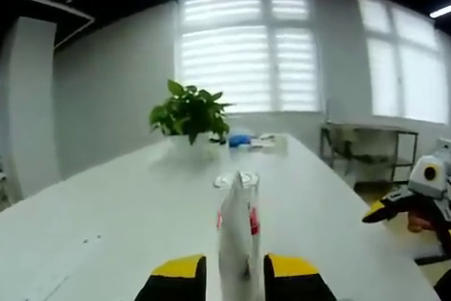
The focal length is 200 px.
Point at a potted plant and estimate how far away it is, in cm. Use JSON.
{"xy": [191, 112], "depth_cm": 83.0}
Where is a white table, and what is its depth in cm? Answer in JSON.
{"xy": [107, 237], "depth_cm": 34.9}
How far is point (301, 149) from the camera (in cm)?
106.2
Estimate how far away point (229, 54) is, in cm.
212.5
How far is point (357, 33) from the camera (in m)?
1.796
